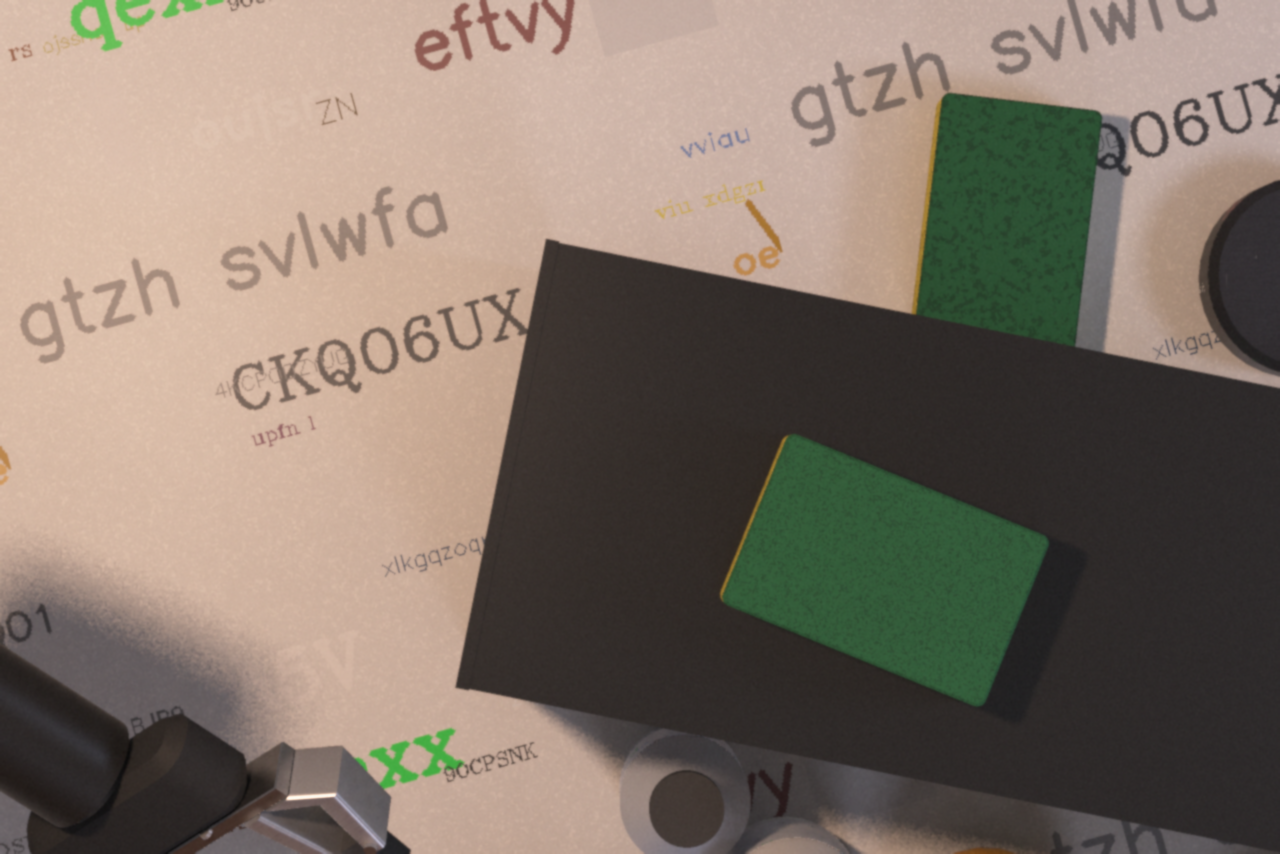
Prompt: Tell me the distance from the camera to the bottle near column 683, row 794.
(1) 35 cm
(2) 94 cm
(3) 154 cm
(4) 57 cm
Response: (3) 154 cm

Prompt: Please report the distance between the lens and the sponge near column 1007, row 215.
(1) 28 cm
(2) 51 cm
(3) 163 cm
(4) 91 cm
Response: (3) 163 cm

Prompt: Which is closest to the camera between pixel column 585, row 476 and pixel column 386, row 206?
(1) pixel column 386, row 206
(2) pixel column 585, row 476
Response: (2) pixel column 585, row 476

